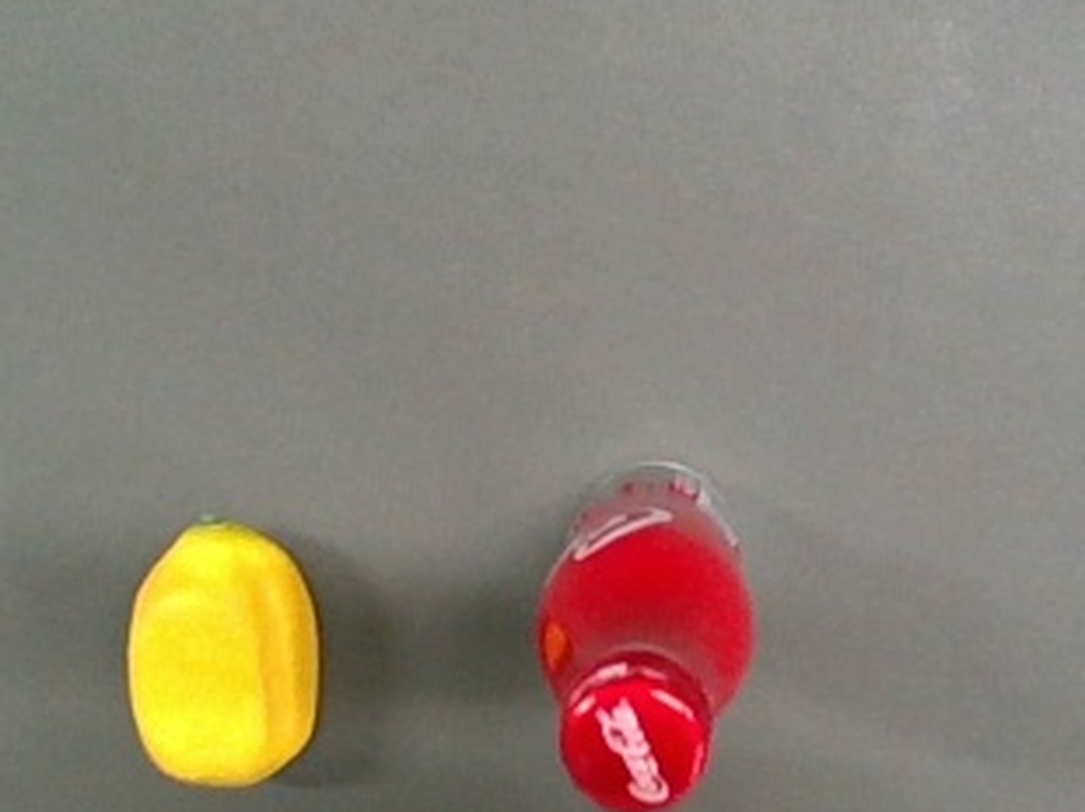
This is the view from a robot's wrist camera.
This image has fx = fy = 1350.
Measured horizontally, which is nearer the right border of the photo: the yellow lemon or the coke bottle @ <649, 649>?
the coke bottle
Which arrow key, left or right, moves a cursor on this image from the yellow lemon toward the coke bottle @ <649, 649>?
right
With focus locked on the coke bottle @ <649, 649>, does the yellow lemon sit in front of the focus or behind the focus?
behind the focus
